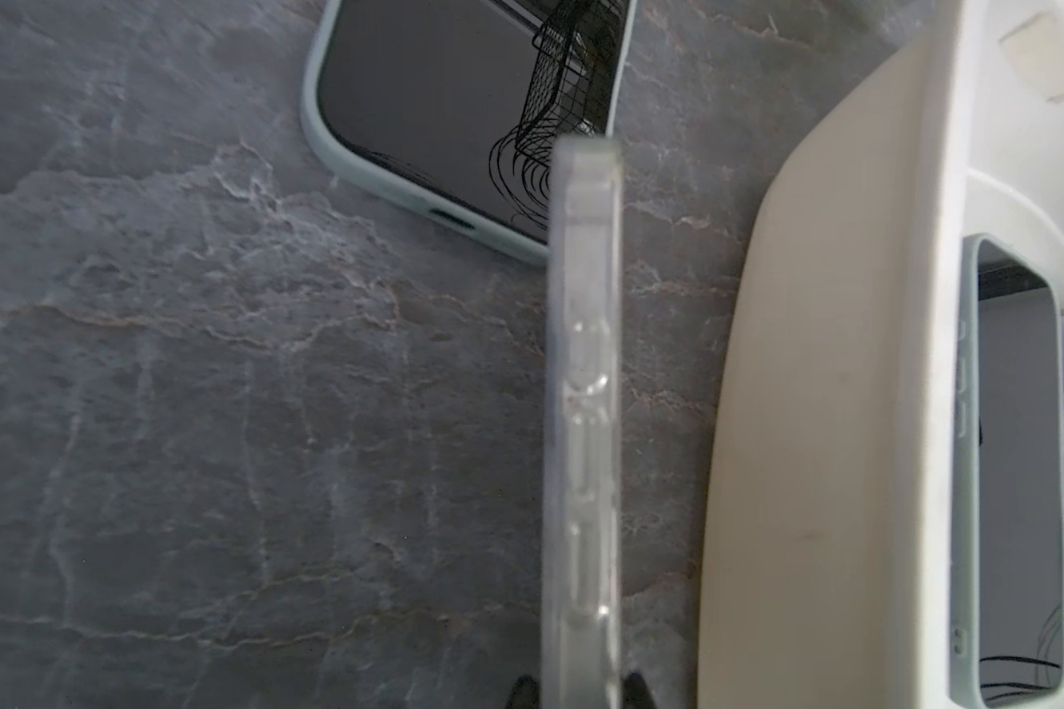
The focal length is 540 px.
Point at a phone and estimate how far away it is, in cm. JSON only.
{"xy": [472, 37], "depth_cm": 13.4}
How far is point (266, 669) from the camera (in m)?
0.106
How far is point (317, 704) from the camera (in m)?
0.110
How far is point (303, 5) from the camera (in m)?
0.120
